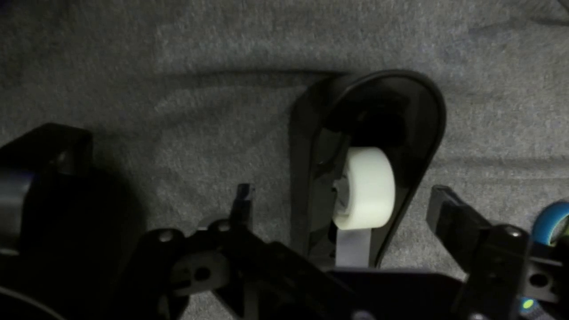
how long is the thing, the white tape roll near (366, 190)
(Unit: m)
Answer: 0.041 m
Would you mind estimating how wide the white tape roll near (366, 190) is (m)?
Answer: 0.028 m
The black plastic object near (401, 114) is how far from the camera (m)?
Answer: 0.144 m
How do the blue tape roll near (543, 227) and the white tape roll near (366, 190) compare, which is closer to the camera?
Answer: the white tape roll
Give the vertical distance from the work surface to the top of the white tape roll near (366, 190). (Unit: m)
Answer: 0.068 m
